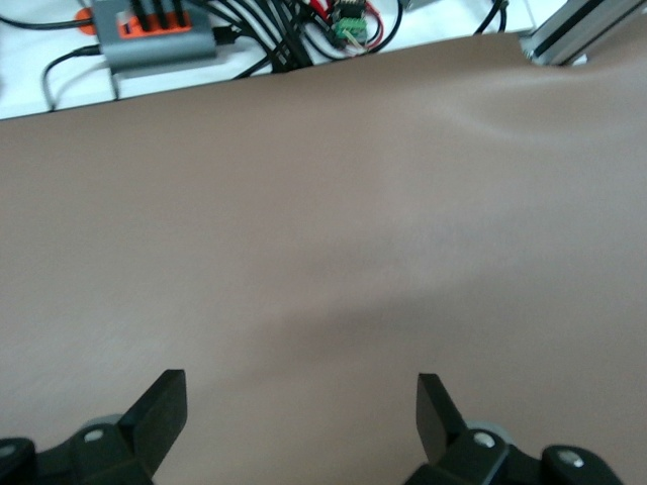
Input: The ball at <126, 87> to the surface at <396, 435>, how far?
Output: ball not found
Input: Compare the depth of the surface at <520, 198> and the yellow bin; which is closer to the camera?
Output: not in the image
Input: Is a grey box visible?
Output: yes
